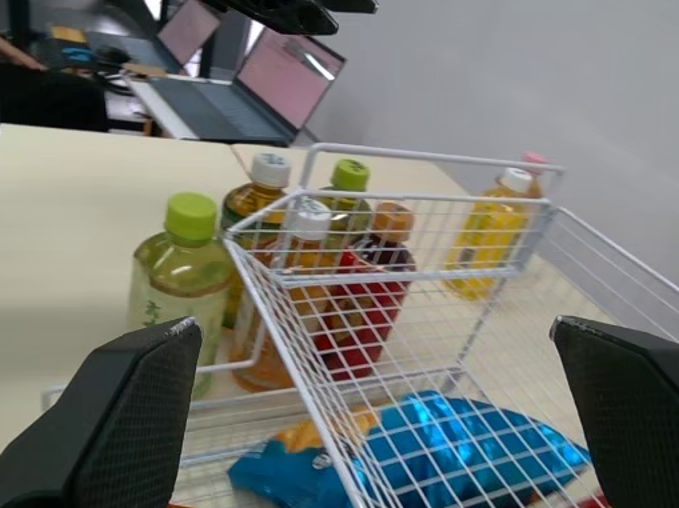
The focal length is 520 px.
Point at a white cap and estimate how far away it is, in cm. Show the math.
Position in the image: (268, 170)
Edge pixels: (251, 170), (290, 170)
Apparent size = 290 - 251 = 39 px
True size ≈ 2.9 cm
Depth = focal length · true size / apparent size = 520 · 2.9 / 39 = 38.7 cm
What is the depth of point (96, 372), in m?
0.07
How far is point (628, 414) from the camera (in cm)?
7.7
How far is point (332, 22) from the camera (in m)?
0.28
